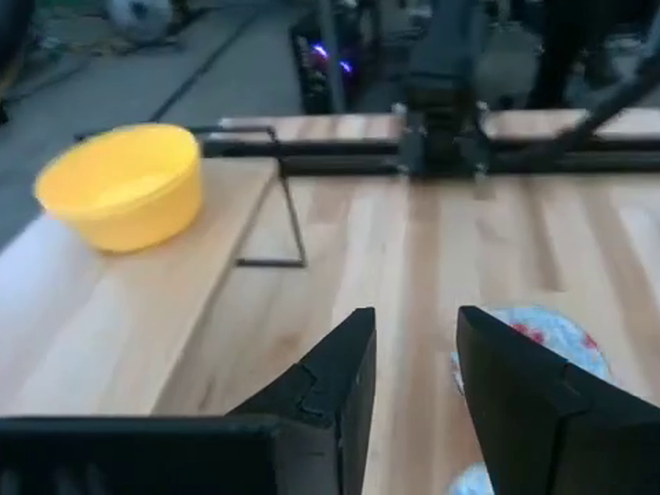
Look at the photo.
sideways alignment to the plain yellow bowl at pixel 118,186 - Left: 224 mm.
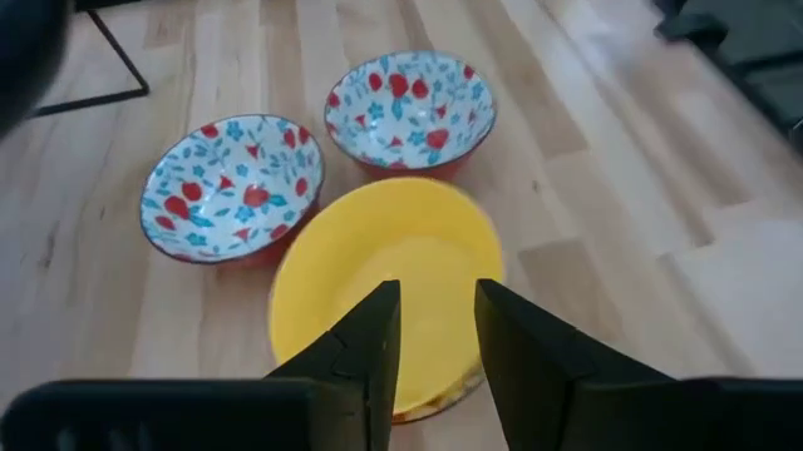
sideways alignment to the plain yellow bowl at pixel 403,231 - Left: 11 mm.
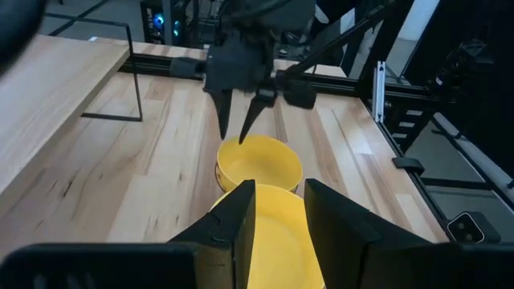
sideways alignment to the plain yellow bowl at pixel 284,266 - Right: 16 mm.
